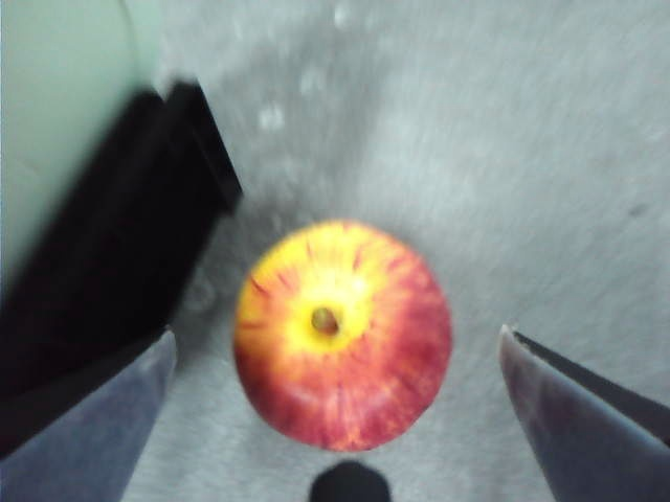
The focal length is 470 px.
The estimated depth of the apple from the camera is 136 millimetres.
